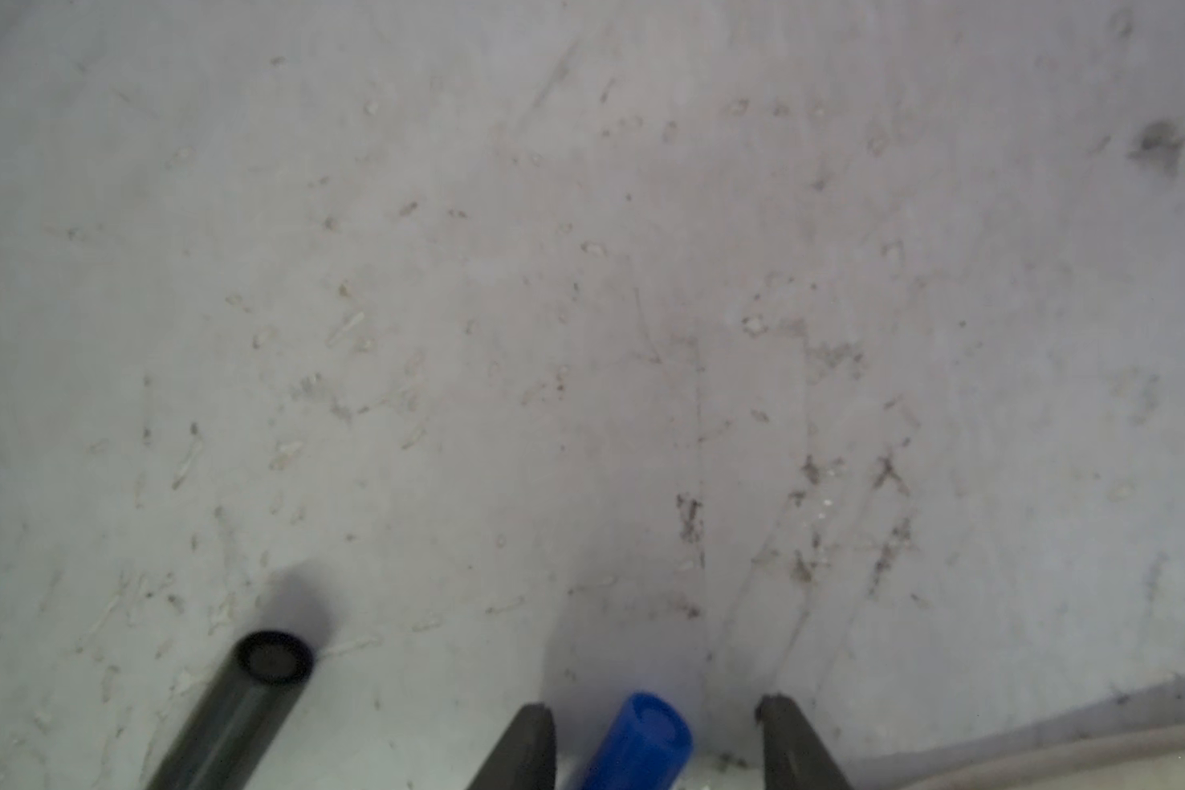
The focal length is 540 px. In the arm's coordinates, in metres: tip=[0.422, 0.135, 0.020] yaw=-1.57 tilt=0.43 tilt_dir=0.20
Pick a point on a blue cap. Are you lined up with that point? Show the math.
Blue cap: at (647, 747)
Where the gripper would land: (645, 729)
Gap right in the picture ≈ 0.001 m
Gap up in the picture ≈ 0.000 m
Picture right, in the arm's axes = (cos(yaw), sin(yaw)) = (cos(-1.57), sin(-1.57)) = (0.001, -1.000)
Picture up, in the arm's axes = (-sin(yaw), cos(yaw)) = (1.000, 0.001)
Move = gap right * picture right + gap up * picture up = 0.001 * (0.001, -1.000) + 0.000 * (1.000, 0.001) = (0.000, -0.001) m
Goal = tip + move = (0.422, 0.135) + (0.000, -0.001) = (0.422, 0.134) m
Distance to move = sqrt(0.000^2 + (-0.001)^2) = 0.001 m
Lined up (within 0.02 m)? 0.001 < 0.02, so yes
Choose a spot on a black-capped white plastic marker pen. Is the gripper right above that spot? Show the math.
Black-capped white plastic marker pen: at (256, 687)
Where the gripper would land: (645, 729)
Gap right in the picture ≈ -0.062 m
Gap up in the picture ≈ 0.010 m
Picture right, in the arm's axes = (cos(yaw), sin(yaw)) = (cos(-1.57), sin(-1.57)) = (0.001, -1.000)
Picture up, in the arm's axes = (-sin(yaw), cos(yaw)) = (1.000, 0.001)
Move = gap right * picture right + gap up * picture up = -0.062 * (0.001, -1.000) + 0.010 * (1.000, 0.001) = (0.010, 0.062) m
Goal = tip + move = (0.422, 0.135) + (0.010, 0.062) = (0.432, 0.197) m
Distance to move = sqrt(0.010^2 + 0.062^2) = 0.063 m
Lined up (within 0.02 m)? 0.063 >= 0.02, so no
